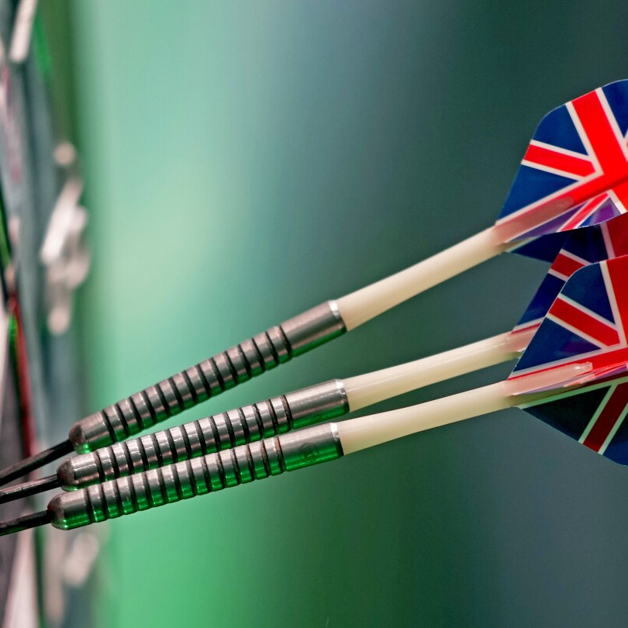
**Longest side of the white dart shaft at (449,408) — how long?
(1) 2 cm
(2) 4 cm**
2

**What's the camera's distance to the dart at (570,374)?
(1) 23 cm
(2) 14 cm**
1

